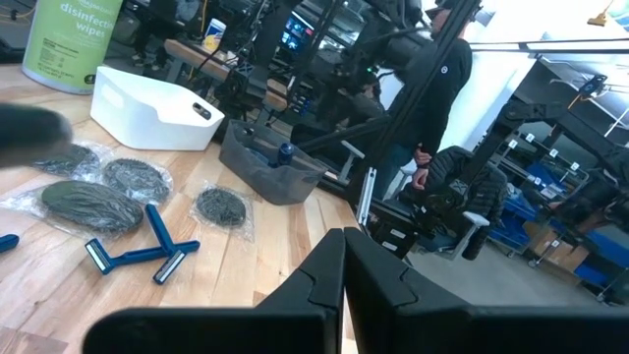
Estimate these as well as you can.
From the viewpoint, the surface at (125, 122) is farther than the surface at (141, 189) by approximately 3.1 inches.
For the surface at (492, 43) versus the surface at (220, 162), closer to the camera is the surface at (220, 162).
Relative to the surface at (212, 258), the surface at (392, 50) is further back by 6.5 inches.
Along the camera's viewing axis, the surface at (256, 228) is 19.4 inches out.
